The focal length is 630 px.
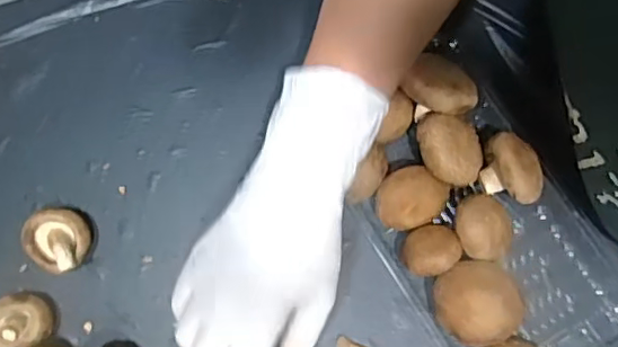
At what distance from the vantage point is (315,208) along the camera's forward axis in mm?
339

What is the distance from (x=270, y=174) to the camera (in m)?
0.34

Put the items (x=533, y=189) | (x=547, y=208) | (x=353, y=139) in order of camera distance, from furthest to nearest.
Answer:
1. (x=547, y=208)
2. (x=533, y=189)
3. (x=353, y=139)

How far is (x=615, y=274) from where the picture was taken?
418 millimetres

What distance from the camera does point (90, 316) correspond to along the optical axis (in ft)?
1.41

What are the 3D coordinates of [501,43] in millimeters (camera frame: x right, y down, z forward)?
(136, -92, 449)

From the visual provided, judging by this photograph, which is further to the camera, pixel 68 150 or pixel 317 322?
pixel 68 150

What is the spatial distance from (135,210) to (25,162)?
87 mm

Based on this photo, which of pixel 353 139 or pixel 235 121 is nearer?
pixel 353 139

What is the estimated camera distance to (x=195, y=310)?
33.8cm

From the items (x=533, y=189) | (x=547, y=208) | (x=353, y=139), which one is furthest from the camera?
(x=547, y=208)

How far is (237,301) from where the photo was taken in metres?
0.33

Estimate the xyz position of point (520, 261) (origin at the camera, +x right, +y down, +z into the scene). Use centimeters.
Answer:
(14.1, 5.9, 42.3)

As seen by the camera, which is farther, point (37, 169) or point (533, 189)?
point (37, 169)

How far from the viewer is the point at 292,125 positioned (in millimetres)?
339

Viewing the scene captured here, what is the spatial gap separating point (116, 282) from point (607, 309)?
0.33m

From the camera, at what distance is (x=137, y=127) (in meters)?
0.45

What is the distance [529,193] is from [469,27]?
5.29 inches

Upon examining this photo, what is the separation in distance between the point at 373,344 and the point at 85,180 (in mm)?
228

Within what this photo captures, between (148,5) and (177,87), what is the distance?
0.215 feet

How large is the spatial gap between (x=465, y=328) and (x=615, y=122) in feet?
0.52

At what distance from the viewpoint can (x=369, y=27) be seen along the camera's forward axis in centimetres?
33.6

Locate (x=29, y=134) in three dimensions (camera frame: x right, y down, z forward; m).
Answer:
(-0.199, -0.028, 0.451)
